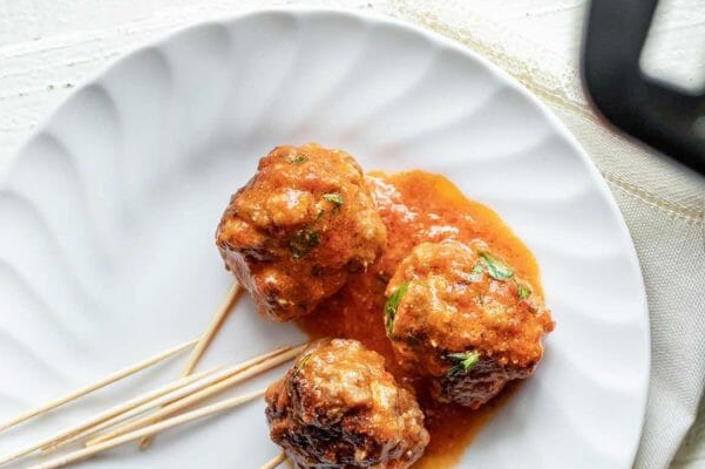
How wide should I open the fingers to get around the browned meatball near <299, 229>? -> Around 1.8 inches.
Not the pixel distance, the real one: how far is the browned meatball near <299, 229> from the beige linen napkin near <670, 414>? -> Around 4.5 inches.
Tell me the distance from the viewpoint to the beige linen napkin. -> Around 18.8 inches.
